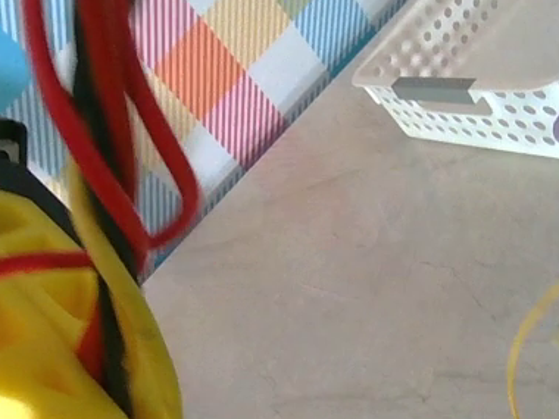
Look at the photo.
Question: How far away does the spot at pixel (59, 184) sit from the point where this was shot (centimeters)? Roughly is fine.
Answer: 68 centimeters

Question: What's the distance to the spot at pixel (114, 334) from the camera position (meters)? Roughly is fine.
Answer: 0.08 meters

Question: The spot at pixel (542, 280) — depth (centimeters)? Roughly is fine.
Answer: 37 centimeters

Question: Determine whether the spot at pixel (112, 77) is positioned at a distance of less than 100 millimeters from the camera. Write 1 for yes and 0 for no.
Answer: 1

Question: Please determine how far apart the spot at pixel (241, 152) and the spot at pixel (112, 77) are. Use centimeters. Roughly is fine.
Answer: 72 centimeters

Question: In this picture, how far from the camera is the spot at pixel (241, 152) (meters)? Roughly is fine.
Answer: 0.78 meters

